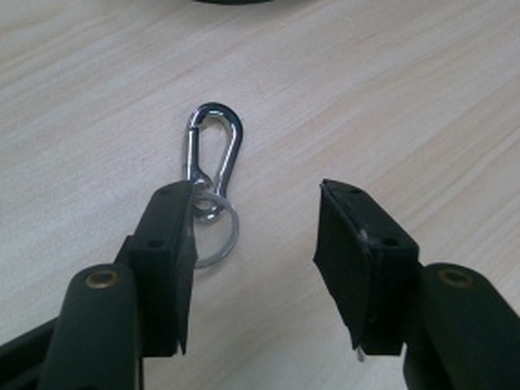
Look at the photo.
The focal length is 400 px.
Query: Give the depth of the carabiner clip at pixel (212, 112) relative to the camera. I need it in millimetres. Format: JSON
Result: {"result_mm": 165}
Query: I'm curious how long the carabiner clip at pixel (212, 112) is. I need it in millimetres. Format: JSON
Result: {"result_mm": 38}
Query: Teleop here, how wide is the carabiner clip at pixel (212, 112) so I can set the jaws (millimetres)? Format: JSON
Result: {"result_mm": 21}
